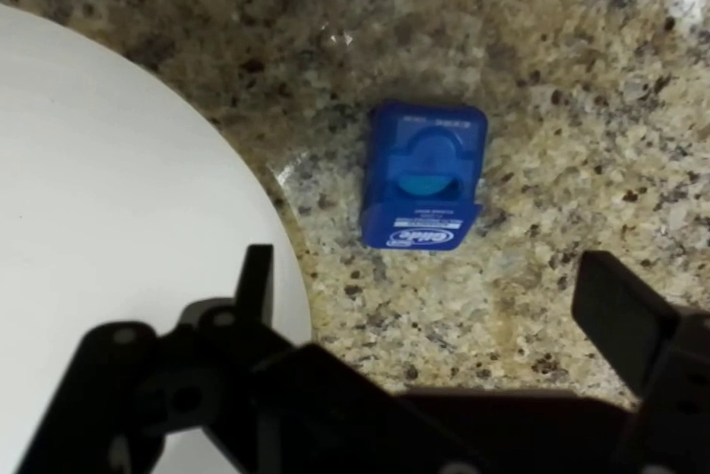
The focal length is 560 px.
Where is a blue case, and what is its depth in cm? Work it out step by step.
Location: (419, 210)
Edge pixels: (417, 249), (430, 107)
Apparent span = sqrt((430 - 417)^2 + (249 - 107)^2) = 143 px
True span ≈ 5.4 cm
Distance = focal length * true span / apparent span = 560 * 5.4 / 143 = 21.1 cm
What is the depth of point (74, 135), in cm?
19.9
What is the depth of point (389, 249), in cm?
23.1
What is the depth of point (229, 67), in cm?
19.5
